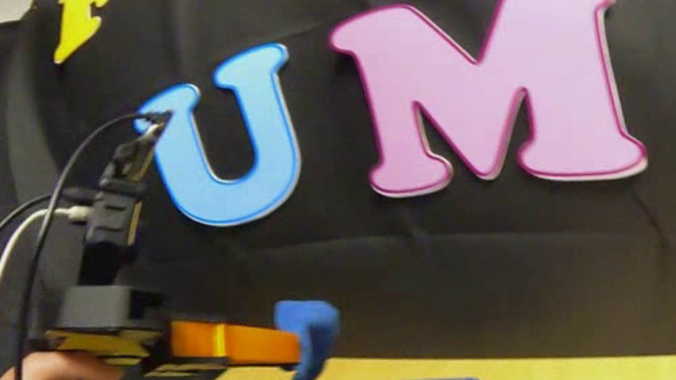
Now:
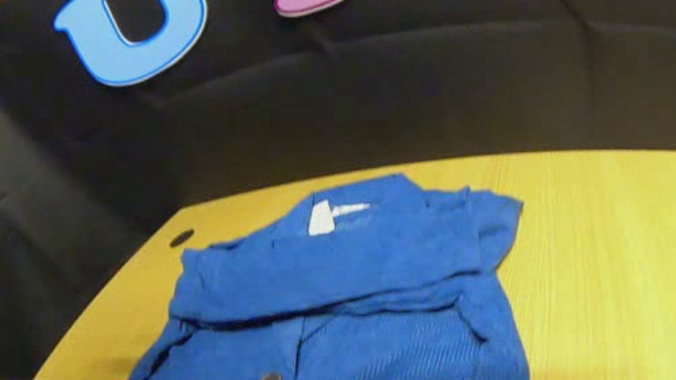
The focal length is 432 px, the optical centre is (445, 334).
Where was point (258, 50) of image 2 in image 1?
[348, 224]
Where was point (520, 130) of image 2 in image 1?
[587, 335]
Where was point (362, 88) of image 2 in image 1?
[446, 282]
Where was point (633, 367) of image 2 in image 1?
out of view
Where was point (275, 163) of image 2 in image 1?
[351, 340]
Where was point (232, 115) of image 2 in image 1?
[315, 282]
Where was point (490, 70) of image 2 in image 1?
[568, 280]
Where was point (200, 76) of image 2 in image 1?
[286, 237]
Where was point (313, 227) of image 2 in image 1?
out of view
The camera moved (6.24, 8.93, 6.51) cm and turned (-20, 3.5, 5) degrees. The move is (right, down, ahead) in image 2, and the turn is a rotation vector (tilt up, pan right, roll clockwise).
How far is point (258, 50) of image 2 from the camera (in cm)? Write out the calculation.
Match in image 1: (348, 224)
Lens distortion: too large to triangulate
Depth ≈ 44.0 cm
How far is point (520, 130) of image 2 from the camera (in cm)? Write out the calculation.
Match in image 1: (587, 335)
Lens distortion: too large to triangulate
Depth ≈ 52.9 cm
